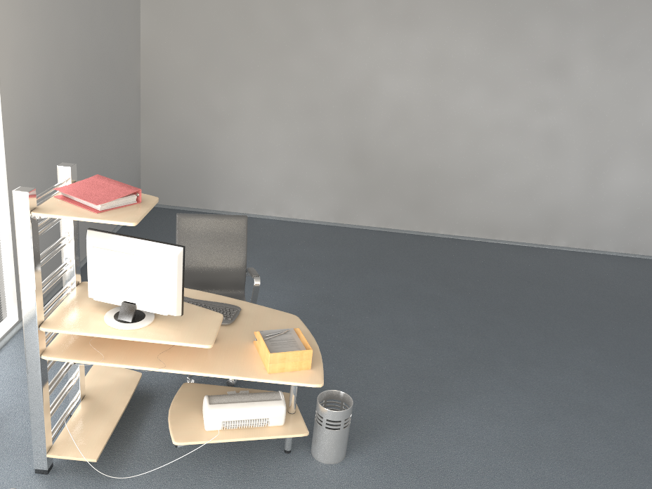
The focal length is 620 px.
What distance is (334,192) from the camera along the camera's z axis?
293 inches

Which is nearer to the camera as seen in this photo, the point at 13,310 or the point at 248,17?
the point at 13,310

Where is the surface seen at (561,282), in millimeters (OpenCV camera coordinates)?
(2496, 398, 6633)

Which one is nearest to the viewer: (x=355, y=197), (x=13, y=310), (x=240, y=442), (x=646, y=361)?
(x=240, y=442)

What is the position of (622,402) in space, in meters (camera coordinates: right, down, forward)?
(2.16, 1.15, 4.56)

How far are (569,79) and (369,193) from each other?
8.34 ft

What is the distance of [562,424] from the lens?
4225 mm

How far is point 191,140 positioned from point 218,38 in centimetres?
118

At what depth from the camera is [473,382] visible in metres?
4.59

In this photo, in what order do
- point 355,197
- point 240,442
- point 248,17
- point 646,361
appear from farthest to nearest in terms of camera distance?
point 355,197 > point 248,17 > point 646,361 > point 240,442

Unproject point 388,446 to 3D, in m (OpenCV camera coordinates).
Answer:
(0.38, 1.23, 3.81)

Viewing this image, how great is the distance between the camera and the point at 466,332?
5320 mm

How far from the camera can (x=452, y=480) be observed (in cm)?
359

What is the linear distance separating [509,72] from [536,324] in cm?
293

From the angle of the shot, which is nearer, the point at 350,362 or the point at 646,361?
the point at 350,362

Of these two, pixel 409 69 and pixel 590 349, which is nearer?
pixel 590 349

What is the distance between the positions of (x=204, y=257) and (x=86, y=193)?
1394 millimetres

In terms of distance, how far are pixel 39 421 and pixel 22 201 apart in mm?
1179

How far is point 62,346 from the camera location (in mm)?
3123

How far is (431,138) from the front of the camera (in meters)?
7.20

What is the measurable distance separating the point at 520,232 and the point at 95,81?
16.6ft

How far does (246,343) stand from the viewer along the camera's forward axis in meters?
3.34

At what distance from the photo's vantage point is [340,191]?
7.44m
